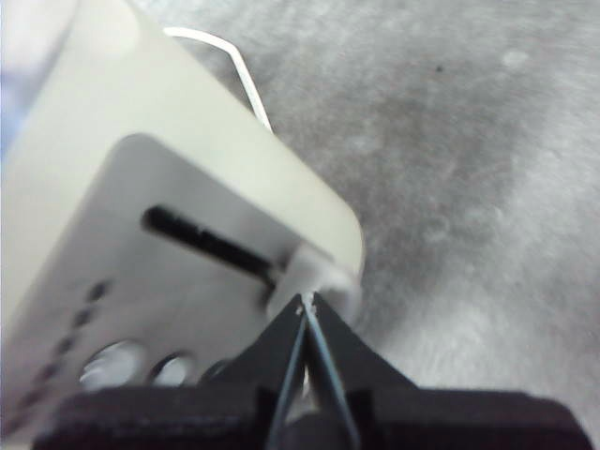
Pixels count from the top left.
Input: Check: the point at (403,81) nearer than 20 cm to camera? Answer yes or no.
Output: no
Input: Give the 3D distance separating the button near (315,280) and the point at (403,81). [centimetres] Roughly is fine.
Output: The actual distance between the button near (315,280) and the point at (403,81) is close to 16 cm.
Input: Estimate how far the point at (478,278) lies from the point at (342,343) in the physical scene. [centimetres] Roughly is fine.
Output: The distance from the point at (342,343) to the point at (478,278) is 12 cm.
Input: Estimate the real-world distance between the point at (493,308) and the point at (177,352). [centimetres] Roughly is fine.
Output: The real-world distance between the point at (493,308) and the point at (177,352) is approximately 13 cm.
Input: Answer this for the image: the point at (396,211) closer to the camera than the button near (315,280)? Answer yes or no.
Output: no
Input: Which of the two, the point at (493,308) or the point at (342,343), is further from the camera?
Output: Between the point at (342,343) and the point at (493,308), the one that lies farther from the camera is the point at (493,308).
